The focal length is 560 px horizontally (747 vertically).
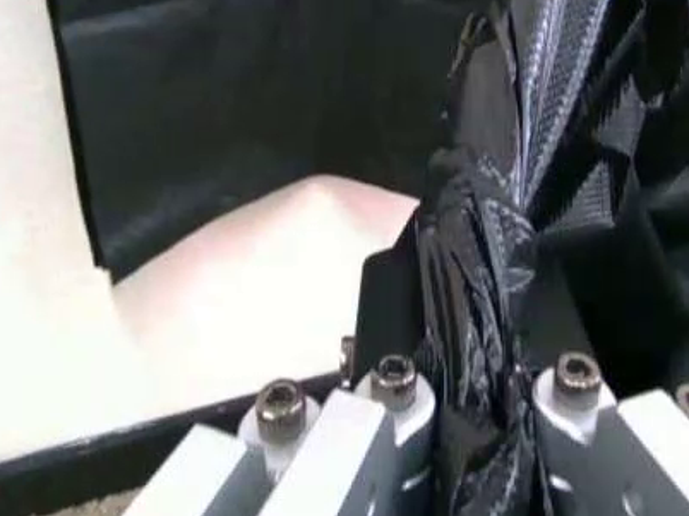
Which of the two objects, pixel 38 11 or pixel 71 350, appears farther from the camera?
pixel 71 350

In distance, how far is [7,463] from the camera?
442mm

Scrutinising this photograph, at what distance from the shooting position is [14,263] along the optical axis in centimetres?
37.2

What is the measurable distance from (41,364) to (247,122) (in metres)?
0.198

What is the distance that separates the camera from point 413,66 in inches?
15.07

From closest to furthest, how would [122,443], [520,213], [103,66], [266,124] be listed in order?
[520,213], [103,66], [266,124], [122,443]

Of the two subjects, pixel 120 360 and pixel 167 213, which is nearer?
pixel 167 213

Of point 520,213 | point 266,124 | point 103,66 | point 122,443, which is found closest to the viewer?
point 520,213

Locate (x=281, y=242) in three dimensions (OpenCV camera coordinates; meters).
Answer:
(-0.047, -0.009, 0.444)

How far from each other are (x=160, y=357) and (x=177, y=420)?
55 mm

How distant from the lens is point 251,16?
343 mm

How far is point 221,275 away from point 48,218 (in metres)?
0.119

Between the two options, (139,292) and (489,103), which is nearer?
(489,103)

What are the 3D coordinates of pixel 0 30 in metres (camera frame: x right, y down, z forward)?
(-0.183, -0.092, 0.315)

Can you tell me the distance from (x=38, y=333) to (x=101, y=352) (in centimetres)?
4.4

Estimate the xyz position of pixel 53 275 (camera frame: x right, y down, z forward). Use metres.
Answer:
(-0.190, 0.008, 0.387)

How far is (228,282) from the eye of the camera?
444 mm

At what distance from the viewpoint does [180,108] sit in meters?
0.331

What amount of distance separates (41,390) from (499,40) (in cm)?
40.4

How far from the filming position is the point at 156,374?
0.457m

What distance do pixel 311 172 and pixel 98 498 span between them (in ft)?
0.886

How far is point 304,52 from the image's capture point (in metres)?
0.375

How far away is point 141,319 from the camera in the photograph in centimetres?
43.0
